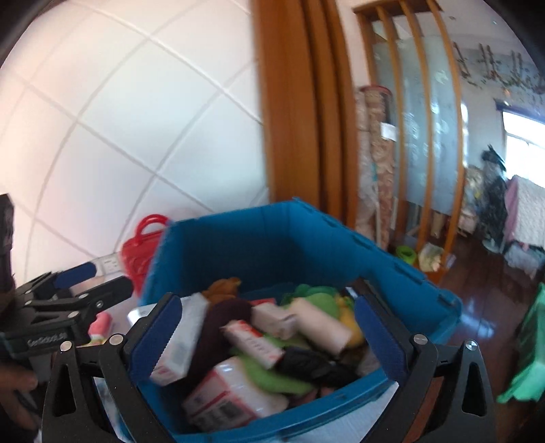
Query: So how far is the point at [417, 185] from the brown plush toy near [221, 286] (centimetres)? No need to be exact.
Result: Approximately 133 centimetres
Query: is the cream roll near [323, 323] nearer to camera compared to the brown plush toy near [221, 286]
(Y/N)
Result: Y
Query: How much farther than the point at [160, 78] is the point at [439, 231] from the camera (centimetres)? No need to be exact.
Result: Approximately 178 centimetres
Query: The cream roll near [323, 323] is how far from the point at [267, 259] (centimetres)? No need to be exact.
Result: Approximately 44 centimetres
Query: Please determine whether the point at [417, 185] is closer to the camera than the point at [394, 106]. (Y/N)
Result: N
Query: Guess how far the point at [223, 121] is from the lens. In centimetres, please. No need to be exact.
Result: Approximately 75 centimetres
